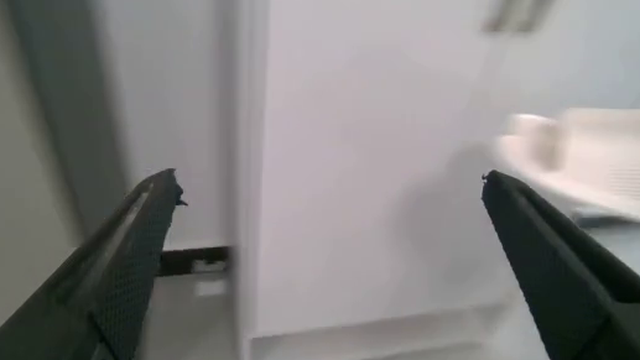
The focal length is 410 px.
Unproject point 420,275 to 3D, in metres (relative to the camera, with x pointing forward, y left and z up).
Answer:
(0.726, -0.178, -0.172)

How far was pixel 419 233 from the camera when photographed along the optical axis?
0.649 metres

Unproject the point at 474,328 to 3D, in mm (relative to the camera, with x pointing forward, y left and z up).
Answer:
(917, -350, -338)

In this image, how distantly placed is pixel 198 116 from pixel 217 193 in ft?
0.603

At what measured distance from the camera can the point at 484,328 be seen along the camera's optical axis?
3.042ft

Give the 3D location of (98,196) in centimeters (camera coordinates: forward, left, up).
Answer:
(58.0, 32.8, -2.4)

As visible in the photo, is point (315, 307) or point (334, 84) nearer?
point (334, 84)

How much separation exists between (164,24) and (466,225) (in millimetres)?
594

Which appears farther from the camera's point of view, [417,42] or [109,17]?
[109,17]

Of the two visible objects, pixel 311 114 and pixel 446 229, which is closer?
pixel 311 114

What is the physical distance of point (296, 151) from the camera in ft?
1.651

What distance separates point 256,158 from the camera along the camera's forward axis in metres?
0.497

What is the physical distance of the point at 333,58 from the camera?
0.444 meters

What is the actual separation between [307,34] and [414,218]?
0.332 m

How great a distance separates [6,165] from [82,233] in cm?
12.0

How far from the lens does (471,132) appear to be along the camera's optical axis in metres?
0.550

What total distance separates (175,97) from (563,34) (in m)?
0.598

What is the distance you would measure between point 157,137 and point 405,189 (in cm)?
47.2

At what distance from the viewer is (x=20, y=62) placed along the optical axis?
37.5 centimetres

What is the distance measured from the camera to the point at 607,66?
53.7 centimetres

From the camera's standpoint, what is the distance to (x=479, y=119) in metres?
0.539
